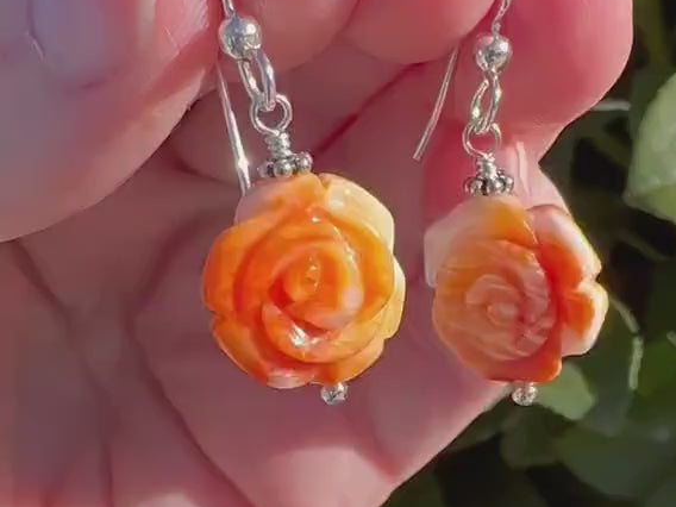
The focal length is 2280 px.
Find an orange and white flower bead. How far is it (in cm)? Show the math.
Position in the image: (307, 285)
Edges: (292, 385), (319, 177)
Size in pixels = √((319 - 292)² + (385 - 177)²) = 210 px
Actual size ≈ 1.6 cm
Distance from the camera = focal length × actual size / size in pixels = 2280 × 1.6 / 210 = 17.4 cm
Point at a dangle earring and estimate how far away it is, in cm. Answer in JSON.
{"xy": [506, 244], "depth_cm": 18.6}
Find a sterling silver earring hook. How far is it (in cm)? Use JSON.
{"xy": [487, 89], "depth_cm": 18.9}
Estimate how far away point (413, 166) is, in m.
0.205
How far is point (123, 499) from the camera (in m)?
0.215
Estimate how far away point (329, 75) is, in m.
0.200
